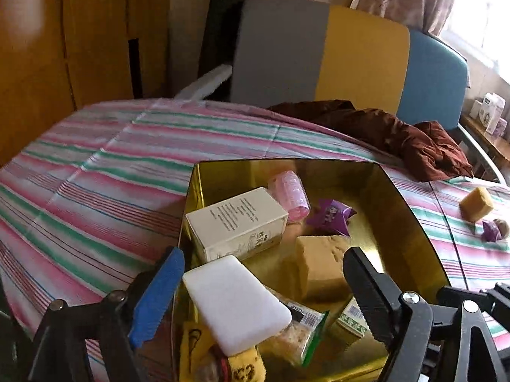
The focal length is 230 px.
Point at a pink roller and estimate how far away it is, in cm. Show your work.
Position in the image: (286, 188)
Endpoints: (277, 174), (305, 217)
Apparent span = sqrt((305 - 277)**2 + (217 - 174)**2) = 51 px
Actual span ~ 7.0 cm
Distance from the camera = focal length * actual span / apparent span = 230 * 7.0 / 51 = 31.6 cm
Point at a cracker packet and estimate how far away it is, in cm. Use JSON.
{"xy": [296, 344], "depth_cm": 16.2}
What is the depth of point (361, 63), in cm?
81.8
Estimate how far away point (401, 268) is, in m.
0.253
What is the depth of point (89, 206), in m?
0.284
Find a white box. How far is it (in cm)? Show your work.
Position in the image: (245, 224)
Endpoints: (194, 243), (286, 210)
Apparent span = sqrt((286 - 194)**2 + (243 - 210)**2) = 98 px
Actual span ~ 10.1 cm
Distance from the camera = focal length * actual span / apparent span = 230 * 10.1 / 98 = 23.7 cm
